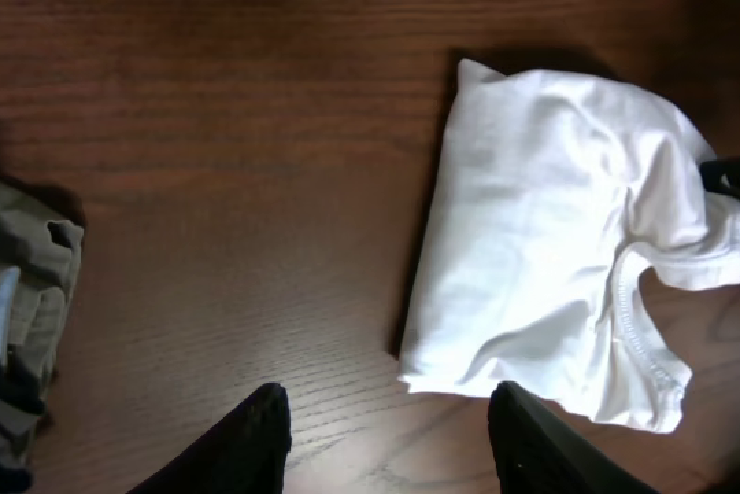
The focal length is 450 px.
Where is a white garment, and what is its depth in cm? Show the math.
Location: (574, 205)
Edges: (557, 401), (621, 84)
Size in the image = sqrt((621 - 557)^2 + (401 - 84)^2) = 323 px
Physical size: about 21.2 cm
Distance = focal length * physical size / size in the image = 450 * 21.2 / 323 = 29.5 cm
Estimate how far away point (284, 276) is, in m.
0.279
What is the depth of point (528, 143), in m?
0.278
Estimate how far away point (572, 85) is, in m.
0.272
